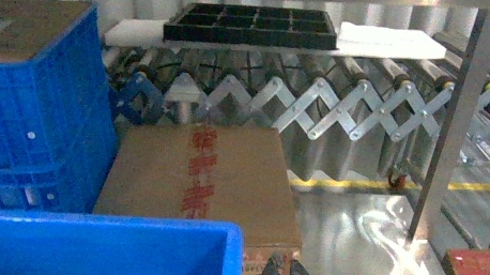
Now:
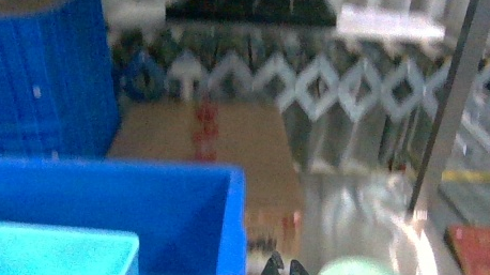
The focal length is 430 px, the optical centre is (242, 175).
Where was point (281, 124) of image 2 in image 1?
[280, 148]
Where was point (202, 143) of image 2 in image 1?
[200, 171]
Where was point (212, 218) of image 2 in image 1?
[210, 272]
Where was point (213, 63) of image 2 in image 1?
[211, 84]
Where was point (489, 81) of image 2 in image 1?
out of view
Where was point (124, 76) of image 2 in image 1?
[121, 97]
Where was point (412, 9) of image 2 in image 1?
[412, 22]
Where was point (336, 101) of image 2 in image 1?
[335, 120]
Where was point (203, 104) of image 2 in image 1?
[202, 129]
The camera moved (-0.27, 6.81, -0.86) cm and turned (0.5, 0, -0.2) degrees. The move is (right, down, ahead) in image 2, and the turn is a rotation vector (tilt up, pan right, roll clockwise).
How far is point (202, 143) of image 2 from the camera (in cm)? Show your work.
In image 1: (200, 171)
Lens distortion: small
With the camera's turn undone = (200, 171) rotated by (-0.5, 0, 0.2) degrees = (200, 175)
Parallax in y = 175 − 143 = 32 px
Pixels from centre = 175 − 175 = 0 px
Depth = (focal length × move down − pixels from centre × move ahead) / parallax = (430 × 6.81 − 0 × (-0.86)) / 32 = (2928.3 − 0) / 32 = 2928.3 / 32 = 91.5 cm
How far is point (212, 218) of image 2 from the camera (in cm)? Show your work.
In image 1: (210, 272)
Lens distortion: small
With the camera's turn undone = (210, 272) rotated by (-0.5, 0, 0.2) degrees = (210, 276)
Parallax in y = 276 − 218 = 58 px
Pixels from centre = 276 − 175 = 101 px
Depth = (focal length × move down − pixels from centre × move ahead) / parallax = (430 × 6.81 − 101 × (-0.86)) / 58 = (2928.3 − (-86.86)) / 58 = 3015.16 / 58 = 52.0 cm
